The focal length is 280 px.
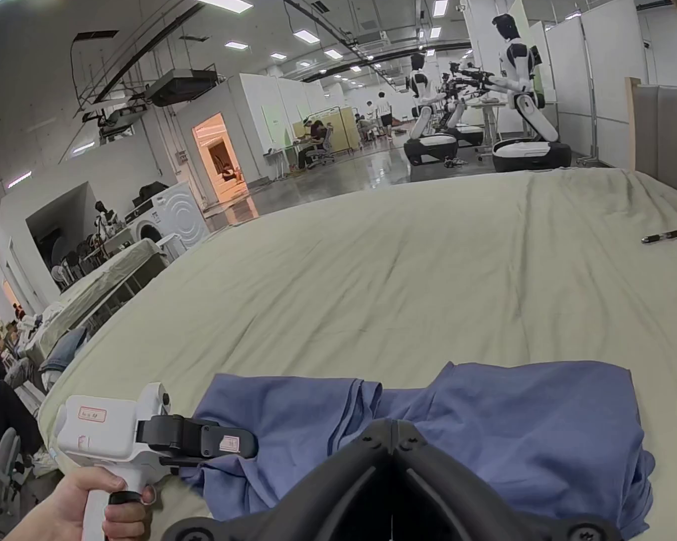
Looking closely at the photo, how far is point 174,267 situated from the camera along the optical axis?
108.9 cm

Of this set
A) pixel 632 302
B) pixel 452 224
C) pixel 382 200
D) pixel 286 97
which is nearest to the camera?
pixel 632 302

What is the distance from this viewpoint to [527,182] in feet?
2.287

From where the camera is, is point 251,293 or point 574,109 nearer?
point 251,293

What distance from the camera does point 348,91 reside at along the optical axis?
6914mm

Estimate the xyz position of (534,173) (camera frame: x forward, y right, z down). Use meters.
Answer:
(0.764, 0.636, -0.349)

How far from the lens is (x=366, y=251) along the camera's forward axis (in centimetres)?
56.8

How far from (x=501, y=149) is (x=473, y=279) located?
2.354 meters

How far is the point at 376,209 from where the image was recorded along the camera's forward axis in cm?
80.3

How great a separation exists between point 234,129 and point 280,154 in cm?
141.9

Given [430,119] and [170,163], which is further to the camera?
[170,163]

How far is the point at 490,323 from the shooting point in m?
0.294

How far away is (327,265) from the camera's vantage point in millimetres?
566

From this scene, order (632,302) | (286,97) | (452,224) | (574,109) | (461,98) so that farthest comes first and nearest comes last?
(286,97) > (461,98) > (574,109) > (452,224) > (632,302)

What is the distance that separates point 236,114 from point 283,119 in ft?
4.868

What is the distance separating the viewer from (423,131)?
11.393ft

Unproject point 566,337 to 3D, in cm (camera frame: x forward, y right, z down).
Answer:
(23.3, 24.7, 6.8)

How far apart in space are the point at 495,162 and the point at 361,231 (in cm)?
220.7

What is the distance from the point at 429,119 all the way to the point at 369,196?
3.153 meters

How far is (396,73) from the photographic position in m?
6.390

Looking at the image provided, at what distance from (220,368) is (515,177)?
0.946m

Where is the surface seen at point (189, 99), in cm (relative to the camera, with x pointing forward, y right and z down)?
(609.1, -405.9, -451.5)

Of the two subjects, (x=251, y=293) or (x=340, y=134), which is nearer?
(x=251, y=293)
